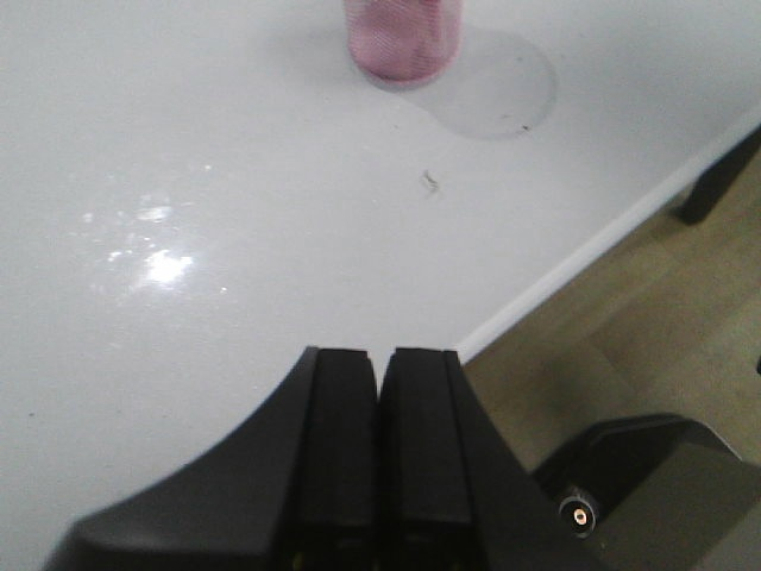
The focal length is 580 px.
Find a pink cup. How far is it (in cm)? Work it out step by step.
Position in the image: (402, 41)
Edges: (348, 42), (459, 42)
Size in pixels = 459 - 348 = 111 px
Actual size ≈ 7.5 cm
Distance = focal length × actual size / size in pixels = 580 × 7.5 / 111 = 39.2 cm
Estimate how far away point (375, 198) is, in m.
0.377
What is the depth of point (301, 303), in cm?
35.2
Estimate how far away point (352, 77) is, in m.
0.414
